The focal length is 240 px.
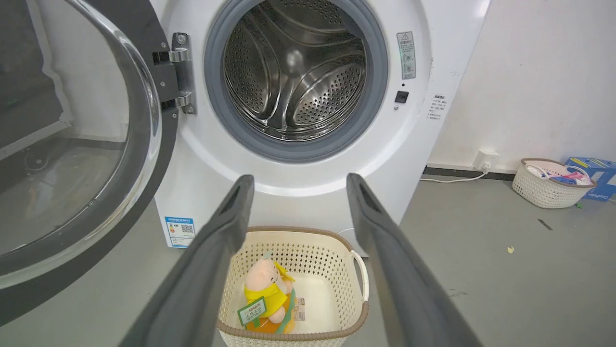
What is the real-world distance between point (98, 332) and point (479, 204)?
4.385ft

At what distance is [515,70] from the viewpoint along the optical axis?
0.923 m

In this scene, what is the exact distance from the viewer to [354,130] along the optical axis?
1.601 feet

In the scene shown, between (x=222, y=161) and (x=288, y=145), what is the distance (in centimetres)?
14.9

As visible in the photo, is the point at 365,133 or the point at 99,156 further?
the point at 365,133

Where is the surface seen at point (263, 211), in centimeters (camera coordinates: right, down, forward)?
(-9.7, 10.5, 56.8)

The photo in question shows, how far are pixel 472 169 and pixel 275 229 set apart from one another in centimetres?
110.2

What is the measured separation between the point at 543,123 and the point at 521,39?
1.458 feet

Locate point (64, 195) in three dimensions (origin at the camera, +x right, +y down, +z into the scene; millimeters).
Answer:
(-312, 35, 294)

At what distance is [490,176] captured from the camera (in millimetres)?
1194

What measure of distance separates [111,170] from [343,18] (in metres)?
0.439

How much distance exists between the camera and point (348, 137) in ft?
1.630

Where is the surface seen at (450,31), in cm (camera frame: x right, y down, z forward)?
(24.7, -23.0, 38.0)

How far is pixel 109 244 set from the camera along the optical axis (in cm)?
35.9

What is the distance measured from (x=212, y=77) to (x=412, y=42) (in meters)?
0.363

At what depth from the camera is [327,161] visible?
52.4 centimetres

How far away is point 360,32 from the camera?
399 mm

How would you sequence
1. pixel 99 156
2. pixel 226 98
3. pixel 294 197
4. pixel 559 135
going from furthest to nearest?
pixel 559 135
pixel 294 197
pixel 226 98
pixel 99 156

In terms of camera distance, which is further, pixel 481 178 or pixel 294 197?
pixel 481 178

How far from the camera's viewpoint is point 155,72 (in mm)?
348

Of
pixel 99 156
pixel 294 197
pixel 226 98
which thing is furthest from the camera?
pixel 294 197

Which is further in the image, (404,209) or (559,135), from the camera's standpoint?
(559,135)

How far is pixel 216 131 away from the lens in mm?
481
